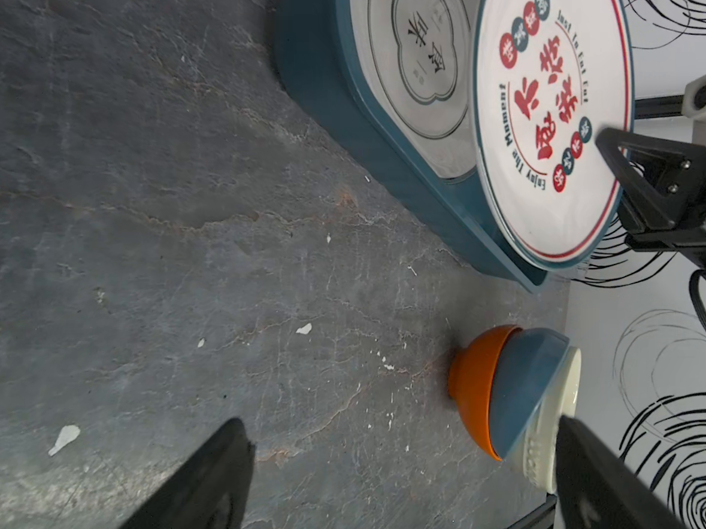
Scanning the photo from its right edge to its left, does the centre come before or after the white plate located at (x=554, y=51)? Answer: after
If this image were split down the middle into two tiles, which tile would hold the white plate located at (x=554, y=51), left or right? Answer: right
